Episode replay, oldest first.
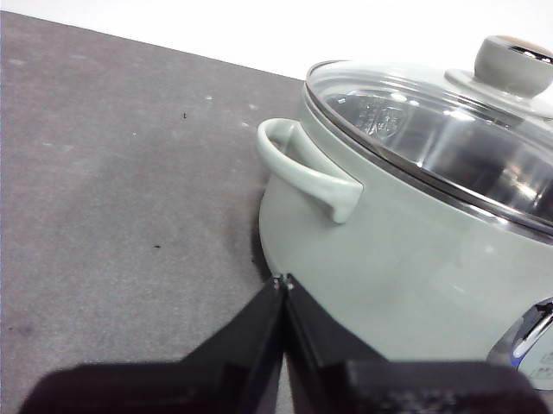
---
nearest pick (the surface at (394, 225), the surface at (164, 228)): The surface at (394, 225).
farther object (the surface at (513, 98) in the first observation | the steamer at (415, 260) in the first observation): The surface at (513, 98) in the first observation.
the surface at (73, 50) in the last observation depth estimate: 57 cm.
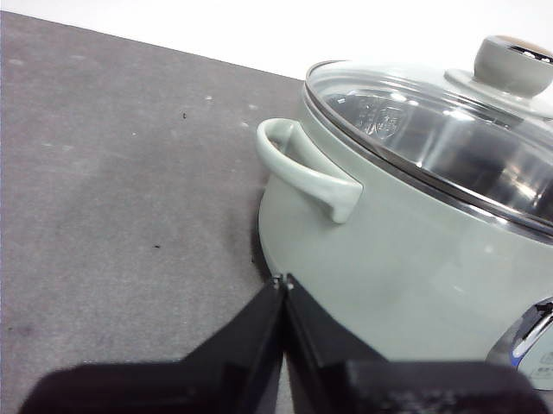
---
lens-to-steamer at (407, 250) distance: 19 cm.
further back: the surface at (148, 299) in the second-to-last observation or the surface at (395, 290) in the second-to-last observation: The surface at (148, 299) in the second-to-last observation.
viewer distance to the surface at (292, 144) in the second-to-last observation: 22 cm.
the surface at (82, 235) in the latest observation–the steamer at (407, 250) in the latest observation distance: 22 cm.
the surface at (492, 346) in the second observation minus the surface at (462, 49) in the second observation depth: -59 cm.
